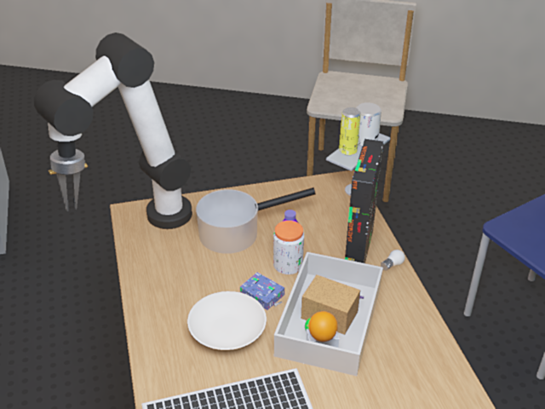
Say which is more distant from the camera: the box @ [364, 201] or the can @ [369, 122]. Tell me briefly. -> The can lies farther out.
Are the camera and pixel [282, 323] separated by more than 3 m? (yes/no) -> no
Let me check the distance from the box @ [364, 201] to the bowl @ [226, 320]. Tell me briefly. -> Estimated: 0.45 m.
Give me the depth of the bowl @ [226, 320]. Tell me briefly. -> That's 1.83 m.
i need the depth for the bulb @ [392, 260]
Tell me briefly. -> It's roughly 1.96 m from the lens.
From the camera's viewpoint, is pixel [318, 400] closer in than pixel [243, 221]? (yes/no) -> yes
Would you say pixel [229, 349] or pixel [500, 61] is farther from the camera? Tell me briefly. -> pixel [500, 61]
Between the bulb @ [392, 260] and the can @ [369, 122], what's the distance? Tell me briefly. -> Close to 0.41 m.
